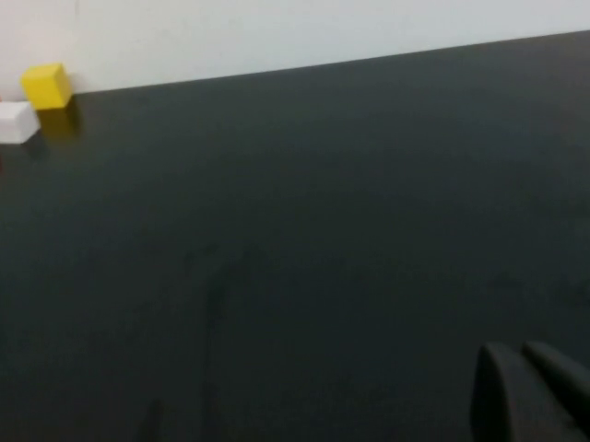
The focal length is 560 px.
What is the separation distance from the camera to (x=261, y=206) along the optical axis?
0.44m

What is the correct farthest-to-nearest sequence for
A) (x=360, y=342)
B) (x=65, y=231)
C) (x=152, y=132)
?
(x=152, y=132), (x=65, y=231), (x=360, y=342)

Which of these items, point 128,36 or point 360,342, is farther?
point 128,36

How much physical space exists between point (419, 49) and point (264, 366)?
0.50 meters

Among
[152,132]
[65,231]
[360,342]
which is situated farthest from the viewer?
[152,132]

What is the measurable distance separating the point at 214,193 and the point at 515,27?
1.498ft

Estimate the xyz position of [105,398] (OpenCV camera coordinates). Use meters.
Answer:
(-0.101, 0.089, 0.304)

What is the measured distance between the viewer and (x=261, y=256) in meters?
0.39

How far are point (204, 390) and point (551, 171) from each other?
32.5cm

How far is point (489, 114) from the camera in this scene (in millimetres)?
538

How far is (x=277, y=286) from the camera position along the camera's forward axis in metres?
0.36

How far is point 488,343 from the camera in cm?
31.6

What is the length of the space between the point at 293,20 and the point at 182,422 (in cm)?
48.4

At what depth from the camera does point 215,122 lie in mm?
557

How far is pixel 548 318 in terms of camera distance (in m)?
0.33

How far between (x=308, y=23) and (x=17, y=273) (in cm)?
41.7

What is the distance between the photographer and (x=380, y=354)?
1.040 feet

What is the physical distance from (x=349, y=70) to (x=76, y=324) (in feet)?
1.42

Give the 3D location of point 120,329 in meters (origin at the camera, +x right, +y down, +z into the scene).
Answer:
(-0.106, 0.059, 0.343)

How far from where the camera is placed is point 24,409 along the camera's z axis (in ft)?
0.99

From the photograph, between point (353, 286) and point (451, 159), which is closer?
point (353, 286)

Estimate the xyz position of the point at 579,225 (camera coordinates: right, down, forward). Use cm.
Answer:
(20.1, -0.6, 39.7)
